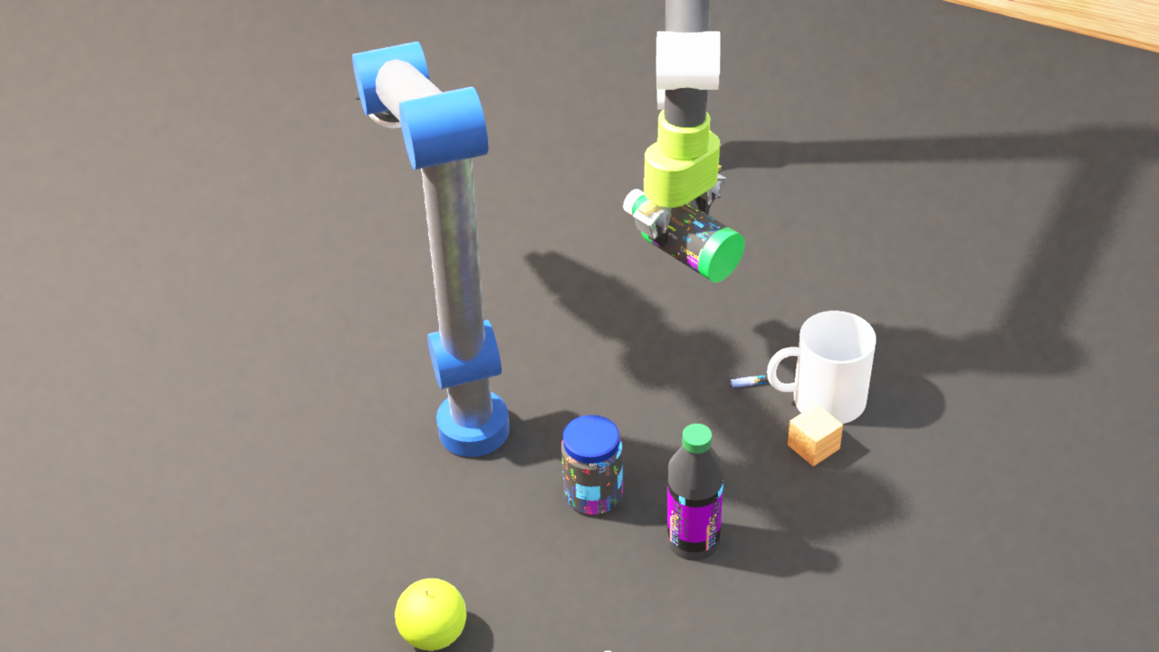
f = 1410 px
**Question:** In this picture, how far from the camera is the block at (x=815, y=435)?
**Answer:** 1.64m

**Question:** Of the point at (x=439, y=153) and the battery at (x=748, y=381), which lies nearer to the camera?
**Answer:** The point at (x=439, y=153)

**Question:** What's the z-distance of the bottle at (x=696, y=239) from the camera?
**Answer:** 1.60m

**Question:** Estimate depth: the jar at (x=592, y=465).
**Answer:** 1.56m

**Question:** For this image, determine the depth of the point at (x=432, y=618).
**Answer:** 1.45m

